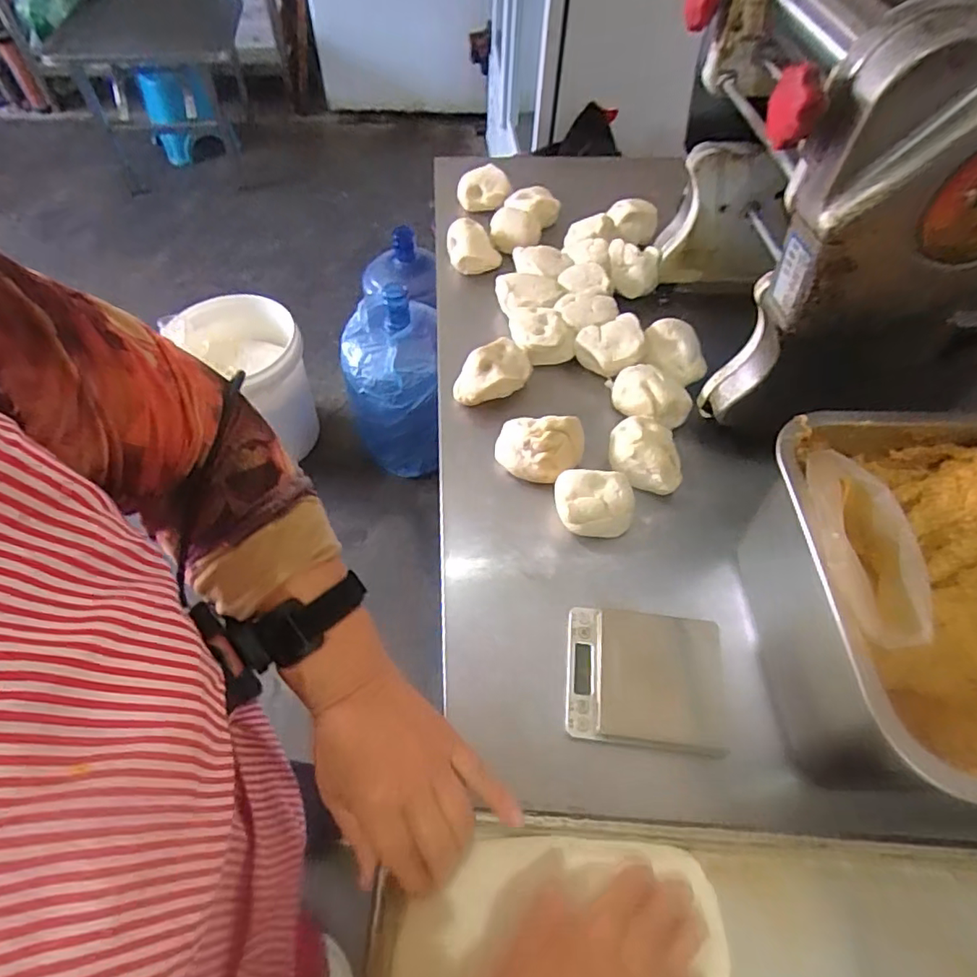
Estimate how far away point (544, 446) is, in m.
0.55
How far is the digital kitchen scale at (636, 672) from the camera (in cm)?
46.1
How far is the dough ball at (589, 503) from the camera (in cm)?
53.7
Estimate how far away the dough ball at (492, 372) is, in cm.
62.8
